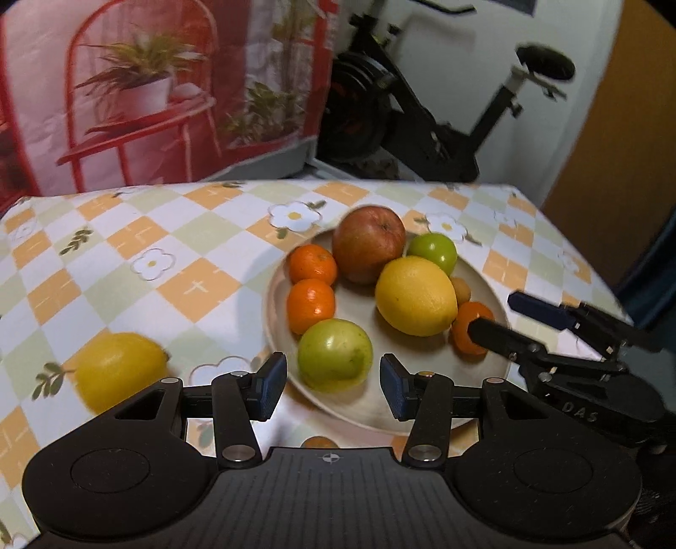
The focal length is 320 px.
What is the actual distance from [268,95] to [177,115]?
0.334 meters

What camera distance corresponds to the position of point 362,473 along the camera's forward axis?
56mm

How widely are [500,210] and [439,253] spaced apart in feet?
0.811

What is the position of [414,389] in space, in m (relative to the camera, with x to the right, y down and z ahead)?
(0.030, 0.037, 0.108)

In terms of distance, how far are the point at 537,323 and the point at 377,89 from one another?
104.8 cm

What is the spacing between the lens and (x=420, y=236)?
0.262 metres

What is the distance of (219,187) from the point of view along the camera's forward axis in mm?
356

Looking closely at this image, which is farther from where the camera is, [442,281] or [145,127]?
[145,127]

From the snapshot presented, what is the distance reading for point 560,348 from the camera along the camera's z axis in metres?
0.251

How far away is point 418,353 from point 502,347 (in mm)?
71

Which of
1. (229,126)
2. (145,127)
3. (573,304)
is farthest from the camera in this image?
(229,126)

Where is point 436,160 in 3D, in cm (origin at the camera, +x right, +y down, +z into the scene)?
(39.2, -47.0, 107.3)

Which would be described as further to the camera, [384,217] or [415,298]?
[384,217]

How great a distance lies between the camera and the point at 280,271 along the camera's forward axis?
0.790 feet

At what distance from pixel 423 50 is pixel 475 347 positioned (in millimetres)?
1370

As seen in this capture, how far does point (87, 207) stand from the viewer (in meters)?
0.304

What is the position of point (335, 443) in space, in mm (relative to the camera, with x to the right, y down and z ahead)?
(2, 90, 165)

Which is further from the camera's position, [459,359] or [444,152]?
[444,152]

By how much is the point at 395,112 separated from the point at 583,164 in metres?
0.744

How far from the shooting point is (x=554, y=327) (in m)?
0.191

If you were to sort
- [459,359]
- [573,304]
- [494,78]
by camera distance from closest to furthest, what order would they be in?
[459,359], [573,304], [494,78]

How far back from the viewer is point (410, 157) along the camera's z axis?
45.94 inches

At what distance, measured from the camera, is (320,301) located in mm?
213
